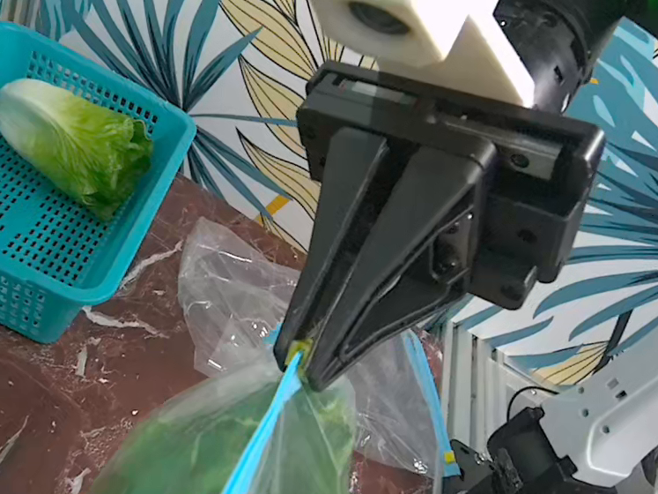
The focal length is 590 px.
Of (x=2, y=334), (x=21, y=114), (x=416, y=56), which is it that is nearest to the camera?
(x=416, y=56)

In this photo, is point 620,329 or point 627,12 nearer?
point 627,12

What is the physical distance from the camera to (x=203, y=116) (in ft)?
2.685

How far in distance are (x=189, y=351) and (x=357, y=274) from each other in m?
0.428

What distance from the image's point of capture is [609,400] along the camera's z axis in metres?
0.510

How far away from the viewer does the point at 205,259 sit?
626mm

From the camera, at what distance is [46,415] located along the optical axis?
449mm

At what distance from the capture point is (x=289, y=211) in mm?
858

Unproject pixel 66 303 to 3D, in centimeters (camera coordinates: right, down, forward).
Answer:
(-21.0, 4.2, 43.8)

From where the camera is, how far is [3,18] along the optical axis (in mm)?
771

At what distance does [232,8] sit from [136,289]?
360 millimetres

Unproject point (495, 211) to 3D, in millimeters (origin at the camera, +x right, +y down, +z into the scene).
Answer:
(54, -11, 227)

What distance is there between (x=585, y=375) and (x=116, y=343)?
644 mm

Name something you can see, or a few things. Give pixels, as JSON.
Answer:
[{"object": "blue zip strip", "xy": [247, 466]}]

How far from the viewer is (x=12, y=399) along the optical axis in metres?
0.442

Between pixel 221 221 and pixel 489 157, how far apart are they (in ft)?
1.991

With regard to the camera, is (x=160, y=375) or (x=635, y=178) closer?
(x=160, y=375)

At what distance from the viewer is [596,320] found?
0.853 meters
